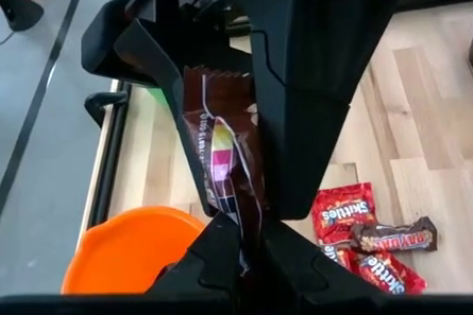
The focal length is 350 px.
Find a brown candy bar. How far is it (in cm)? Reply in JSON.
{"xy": [378, 238], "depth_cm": 40.0}
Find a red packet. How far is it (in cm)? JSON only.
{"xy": [382, 269], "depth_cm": 37.9}
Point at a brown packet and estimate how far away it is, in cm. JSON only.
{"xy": [218, 104], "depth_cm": 10.1}
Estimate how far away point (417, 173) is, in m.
0.447
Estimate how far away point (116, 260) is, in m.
0.377
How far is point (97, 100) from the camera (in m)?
0.593
